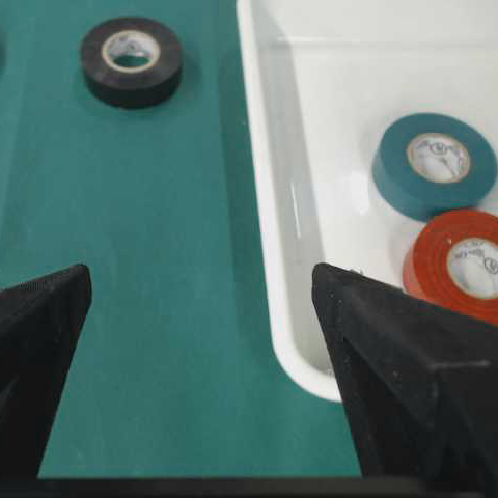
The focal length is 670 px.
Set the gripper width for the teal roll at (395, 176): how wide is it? 74 mm
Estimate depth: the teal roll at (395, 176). 392 mm
